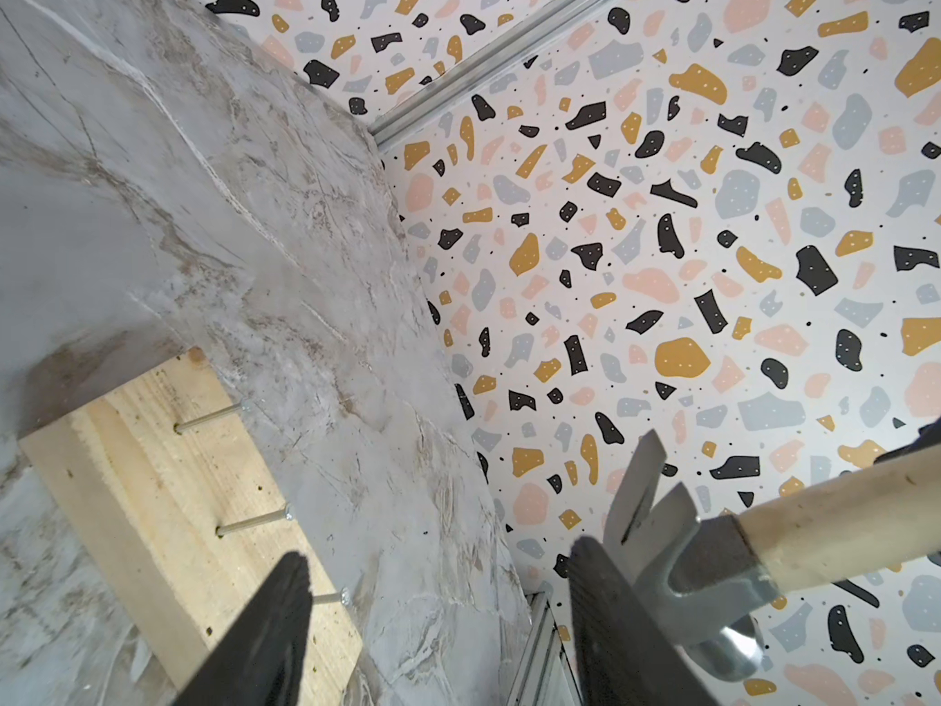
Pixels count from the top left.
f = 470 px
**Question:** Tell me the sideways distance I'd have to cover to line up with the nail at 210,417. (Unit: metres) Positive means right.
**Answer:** -0.10

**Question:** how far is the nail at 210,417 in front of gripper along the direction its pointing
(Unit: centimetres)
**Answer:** 11

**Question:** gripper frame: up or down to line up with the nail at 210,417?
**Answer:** down

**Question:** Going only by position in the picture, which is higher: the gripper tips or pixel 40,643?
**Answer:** the gripper tips

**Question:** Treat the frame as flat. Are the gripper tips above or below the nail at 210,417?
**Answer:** below

